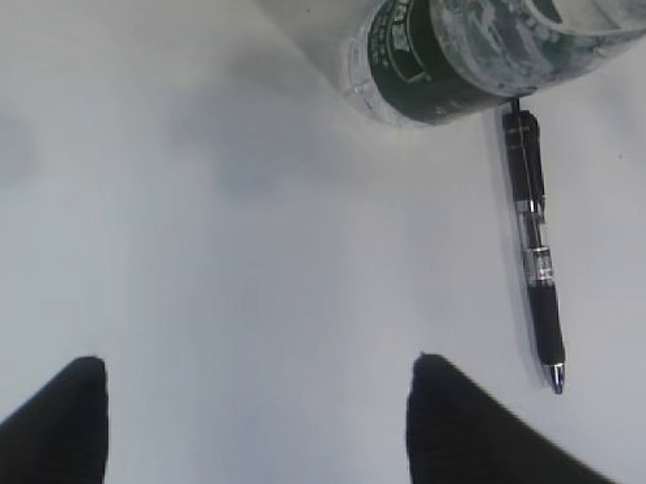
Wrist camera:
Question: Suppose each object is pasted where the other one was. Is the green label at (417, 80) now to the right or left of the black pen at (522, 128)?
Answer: Right.

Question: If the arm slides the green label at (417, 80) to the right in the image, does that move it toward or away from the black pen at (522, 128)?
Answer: Toward.

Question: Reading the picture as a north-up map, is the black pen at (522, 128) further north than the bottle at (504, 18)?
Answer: No.

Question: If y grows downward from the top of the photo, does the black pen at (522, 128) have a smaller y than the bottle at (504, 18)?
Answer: No.

